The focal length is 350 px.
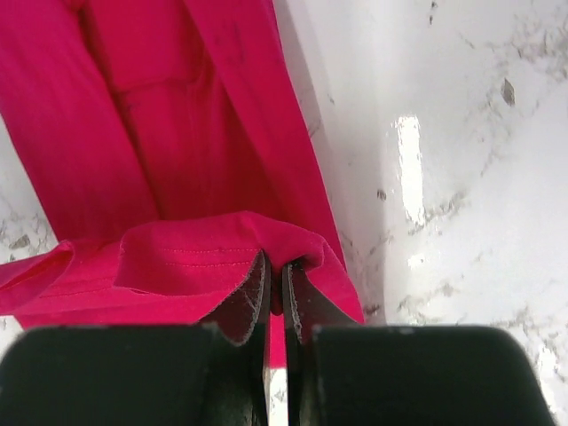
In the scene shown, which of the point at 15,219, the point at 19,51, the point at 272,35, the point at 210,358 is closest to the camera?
the point at 210,358

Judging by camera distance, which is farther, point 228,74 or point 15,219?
point 15,219

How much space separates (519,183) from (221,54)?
172 mm

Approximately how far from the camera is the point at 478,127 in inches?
7.12

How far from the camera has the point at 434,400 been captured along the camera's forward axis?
0.098ft

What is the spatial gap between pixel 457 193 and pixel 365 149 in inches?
2.30

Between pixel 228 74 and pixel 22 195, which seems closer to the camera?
pixel 228 74

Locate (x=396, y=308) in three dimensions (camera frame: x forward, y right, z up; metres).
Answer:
(0.234, 0.077, -0.064)

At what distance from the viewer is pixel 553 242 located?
0.20 m

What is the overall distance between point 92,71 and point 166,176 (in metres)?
0.07

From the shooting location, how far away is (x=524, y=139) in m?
0.18

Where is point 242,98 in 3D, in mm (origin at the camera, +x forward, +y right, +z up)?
(175, -20, 59)

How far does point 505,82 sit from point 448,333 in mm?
183

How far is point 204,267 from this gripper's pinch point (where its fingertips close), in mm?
36

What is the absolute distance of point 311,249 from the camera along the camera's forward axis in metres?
0.14

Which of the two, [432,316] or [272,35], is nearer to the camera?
[272,35]

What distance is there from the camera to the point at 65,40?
19.6cm

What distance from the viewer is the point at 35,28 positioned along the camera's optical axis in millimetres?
198

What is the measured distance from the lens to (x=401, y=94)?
18.2cm

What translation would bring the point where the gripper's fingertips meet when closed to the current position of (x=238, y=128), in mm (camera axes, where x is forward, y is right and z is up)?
(44, -23, 68)

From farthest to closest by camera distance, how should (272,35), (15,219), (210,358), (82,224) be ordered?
1. (15,219)
2. (82,224)
3. (272,35)
4. (210,358)

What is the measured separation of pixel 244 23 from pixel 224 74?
0.03 metres

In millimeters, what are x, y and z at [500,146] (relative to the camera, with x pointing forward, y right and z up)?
(182, 116, 36)

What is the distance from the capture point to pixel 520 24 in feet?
0.53

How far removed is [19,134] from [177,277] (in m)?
0.17

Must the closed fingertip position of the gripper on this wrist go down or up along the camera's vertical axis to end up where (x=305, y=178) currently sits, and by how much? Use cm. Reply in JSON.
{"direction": "up", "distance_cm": 4.0}

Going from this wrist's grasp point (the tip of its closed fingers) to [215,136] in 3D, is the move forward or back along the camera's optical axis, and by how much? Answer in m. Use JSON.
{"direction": "forward", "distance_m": 0.049}
